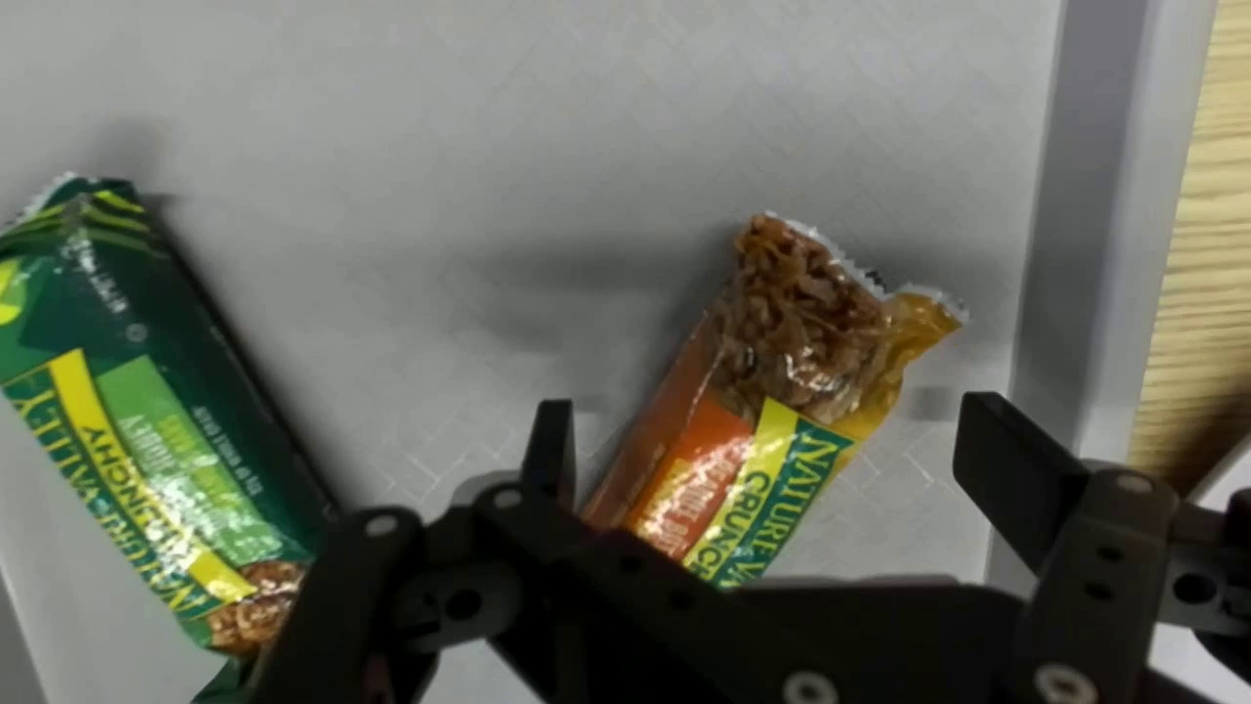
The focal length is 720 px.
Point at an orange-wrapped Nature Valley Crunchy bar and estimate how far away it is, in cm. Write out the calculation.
Location: (779, 387)
Endpoints: (676, 359), (852, 456)
Span in the image = sqrt((852 - 676)^2 + (456 - 359)^2) = 201 px
Physical span ≈ 4.2 cm
Depth = focal length * physical span / span in the image = 720 * 4.2 / 201 = 15.0 cm
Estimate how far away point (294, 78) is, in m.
0.154
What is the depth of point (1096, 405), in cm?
15.6
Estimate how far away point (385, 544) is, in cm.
10.4
